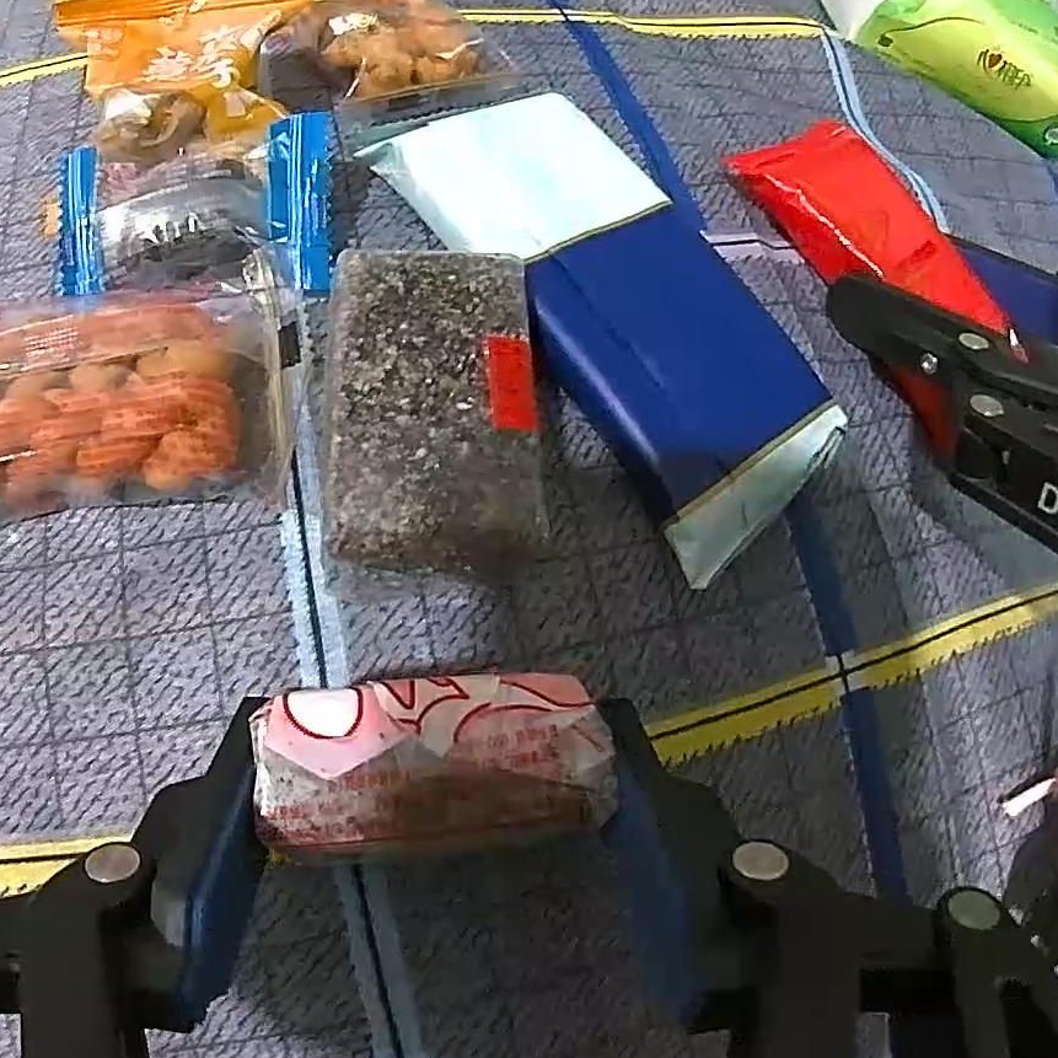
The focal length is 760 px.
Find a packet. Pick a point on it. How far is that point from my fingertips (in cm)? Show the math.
Where the fingertips would meet: at (437, 720), depth: about 13.1 cm
Packet: at (430, 762), depth: about 9.7 cm
Ahead = object depth - fingertip depth = 9.7 - 13.1 = -3.4 cm
Right of the fingertips: about -0.1 cm
Down from the fingertips: about -0.3 cm
Straight-line distance = sqrt(ahead^2 + right^2 + down^2) = sqrt((-3.4)^2 + (-0.1)^2 + (-0.3)^2) = 3.4 cm
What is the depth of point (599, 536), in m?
0.145
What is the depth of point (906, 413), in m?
0.166
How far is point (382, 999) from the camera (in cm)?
11.1
